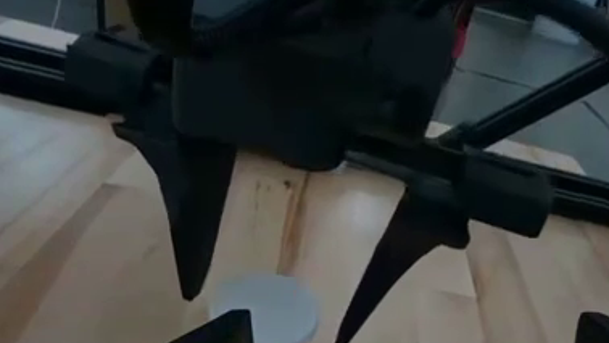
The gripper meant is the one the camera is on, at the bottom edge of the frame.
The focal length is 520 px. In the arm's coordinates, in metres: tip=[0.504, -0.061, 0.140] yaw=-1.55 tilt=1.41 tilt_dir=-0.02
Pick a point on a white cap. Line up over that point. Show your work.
White cap: at (279, 300)
Going straight down, the gripper lands: below the picture
Gap right in the picture ≈ -0.036 m
Gap up in the picture ≈ 0.096 m
Picture right, in the arm's axes = (cos(yaw), sin(yaw)) = (cos(-1.55), sin(-1.55)) = (0.021, -1.000)
Picture up, in the arm's axes = (-sin(yaw), cos(yaw)) = (1.000, 0.021)
Move = gap right · picture right + gap up · picture up = -0.036 · (0.021, -1.000) + 0.096 · (1.000, 0.021) = (0.095, 0.038) m
New position = tip + move = (0.504, -0.061) + (0.095, 0.038) = (0.599, -0.023) m
Distance to move = √(0.095² + 0.038²) = 0.102 m
Lined up to begin with (within 0.02 m)? 0.102 ≥ 0.02, so no
